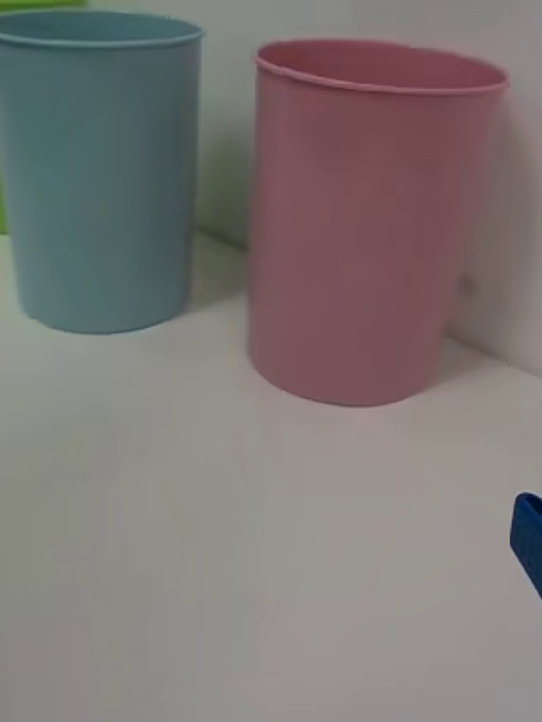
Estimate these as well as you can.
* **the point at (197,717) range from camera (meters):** 0.304
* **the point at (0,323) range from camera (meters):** 0.553
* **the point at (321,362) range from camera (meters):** 0.482
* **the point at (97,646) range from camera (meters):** 0.327
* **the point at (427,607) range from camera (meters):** 0.362
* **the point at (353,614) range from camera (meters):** 0.355
